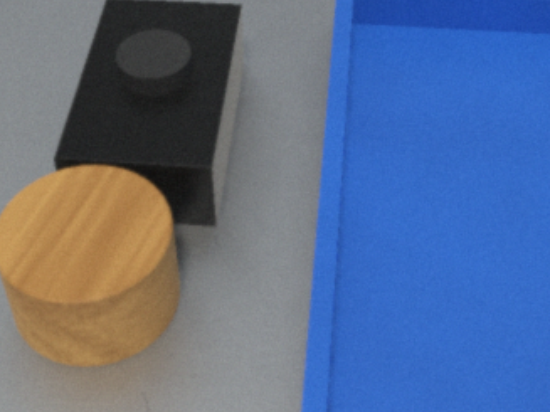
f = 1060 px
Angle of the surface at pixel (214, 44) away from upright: 90°
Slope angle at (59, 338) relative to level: 90°
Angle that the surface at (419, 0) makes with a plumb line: 2°
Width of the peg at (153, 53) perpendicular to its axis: 2.6 centimeters
